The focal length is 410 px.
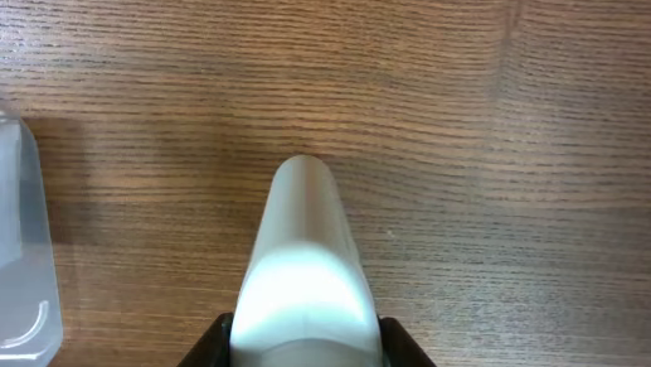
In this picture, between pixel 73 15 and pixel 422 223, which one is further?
pixel 422 223

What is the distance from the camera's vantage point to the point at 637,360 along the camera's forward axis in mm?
205

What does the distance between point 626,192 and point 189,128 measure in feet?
0.62

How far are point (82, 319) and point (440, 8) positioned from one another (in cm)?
19.7

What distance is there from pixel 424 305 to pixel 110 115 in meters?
0.16

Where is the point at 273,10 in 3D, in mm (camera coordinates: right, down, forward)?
(-19, -63, 149)

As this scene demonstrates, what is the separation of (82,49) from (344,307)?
0.14 meters

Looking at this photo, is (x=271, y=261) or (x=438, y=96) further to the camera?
(x=438, y=96)

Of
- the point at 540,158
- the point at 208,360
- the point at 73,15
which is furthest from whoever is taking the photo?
the point at 540,158

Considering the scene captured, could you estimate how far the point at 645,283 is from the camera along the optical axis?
0.19 m

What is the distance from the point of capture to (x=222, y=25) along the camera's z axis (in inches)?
5.87

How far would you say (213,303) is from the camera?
0.587 feet

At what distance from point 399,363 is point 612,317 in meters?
0.18

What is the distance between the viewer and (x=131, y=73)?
5.96 inches

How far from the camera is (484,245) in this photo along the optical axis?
0.18m

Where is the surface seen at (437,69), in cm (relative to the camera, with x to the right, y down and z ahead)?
(4.4, -4.4, 16.0)

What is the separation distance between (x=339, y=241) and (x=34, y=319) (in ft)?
0.53

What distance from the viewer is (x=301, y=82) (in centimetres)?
15.7

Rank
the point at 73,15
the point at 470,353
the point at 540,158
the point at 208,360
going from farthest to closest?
the point at 470,353, the point at 540,158, the point at 73,15, the point at 208,360

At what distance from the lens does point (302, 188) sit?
5.11 inches

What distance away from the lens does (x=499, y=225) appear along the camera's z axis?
17.9cm

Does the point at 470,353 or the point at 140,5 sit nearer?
the point at 140,5

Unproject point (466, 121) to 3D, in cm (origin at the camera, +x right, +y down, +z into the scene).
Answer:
(5.7, -2.5, 16.6)
